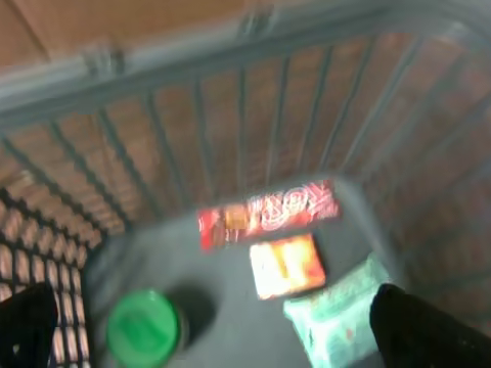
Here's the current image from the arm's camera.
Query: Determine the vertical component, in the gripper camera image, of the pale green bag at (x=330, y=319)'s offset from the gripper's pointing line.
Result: Jog 7.9in down.
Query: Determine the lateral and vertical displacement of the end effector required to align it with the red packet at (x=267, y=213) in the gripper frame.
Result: The sideways and vertical offset from the gripper's axis to the red packet at (x=267, y=213) is 2.7in to the right and 5.5in down.
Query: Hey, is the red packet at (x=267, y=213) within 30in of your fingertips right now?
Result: yep
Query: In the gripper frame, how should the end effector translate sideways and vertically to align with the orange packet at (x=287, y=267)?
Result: The in-plane displacement from the gripper axis to the orange packet at (x=287, y=267) amounts to 3.3in to the right and 6.7in down.
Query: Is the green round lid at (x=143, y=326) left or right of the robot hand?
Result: Easy: left.
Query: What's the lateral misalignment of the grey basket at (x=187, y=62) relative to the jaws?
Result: That's 0.6in to the left.
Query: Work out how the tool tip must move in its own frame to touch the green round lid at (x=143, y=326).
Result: Using the gripper's own axes, the move from the fingertips to the green round lid at (x=143, y=326) is 2.4in to the left, 6.8in down and 5.5in forward.
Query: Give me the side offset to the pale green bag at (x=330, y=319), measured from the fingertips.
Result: For the pale green bag at (x=330, y=319): 4.8in to the right.
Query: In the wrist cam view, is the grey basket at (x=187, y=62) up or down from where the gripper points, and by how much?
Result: Around 1.9in up, I think.
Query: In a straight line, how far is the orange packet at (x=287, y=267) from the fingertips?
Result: My estimate: 11.4in.
